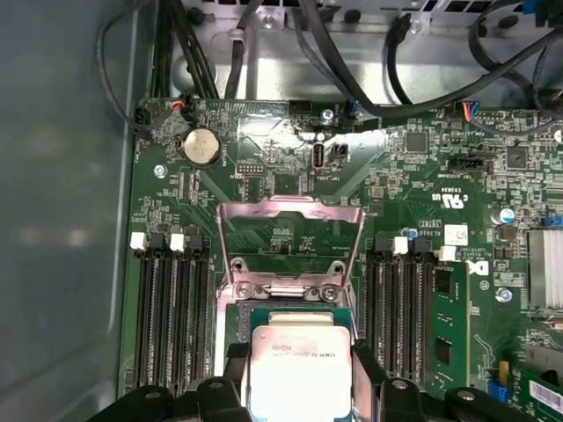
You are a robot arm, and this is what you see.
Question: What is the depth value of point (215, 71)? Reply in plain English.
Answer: Looking through the camera, point (215, 71) is about 8.7 inches away.

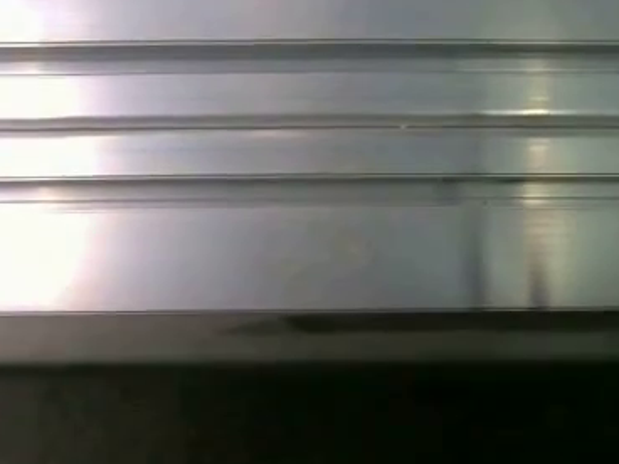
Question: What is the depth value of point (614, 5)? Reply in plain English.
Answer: Looking through the camera, point (614, 5) is about 8.1 inches away.

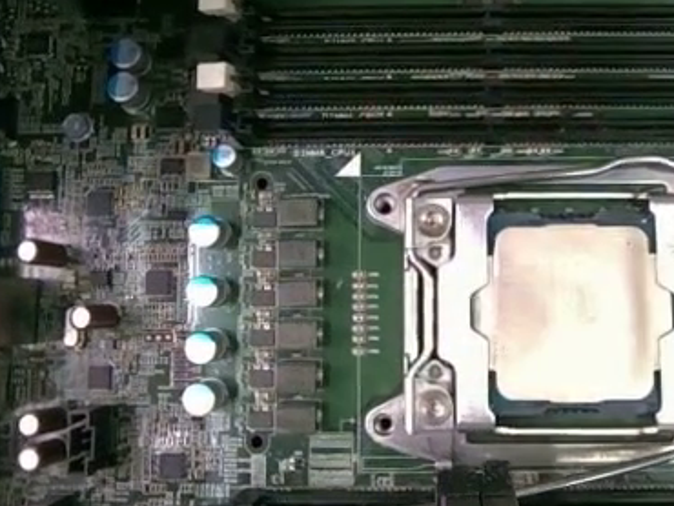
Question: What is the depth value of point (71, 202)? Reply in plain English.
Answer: Looking through the camera, point (71, 202) is about 7.8 inches away.

